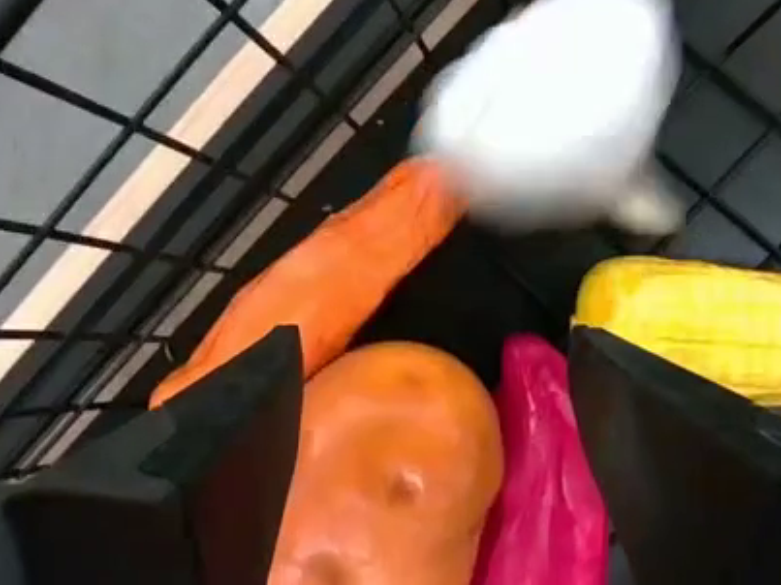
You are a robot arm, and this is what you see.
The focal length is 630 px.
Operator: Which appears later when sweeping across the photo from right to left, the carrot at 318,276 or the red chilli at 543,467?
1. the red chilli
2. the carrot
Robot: 2
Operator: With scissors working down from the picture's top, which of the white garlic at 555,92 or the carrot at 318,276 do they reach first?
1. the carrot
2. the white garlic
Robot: 2
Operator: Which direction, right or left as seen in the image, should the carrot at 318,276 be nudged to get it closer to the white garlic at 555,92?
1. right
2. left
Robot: 1
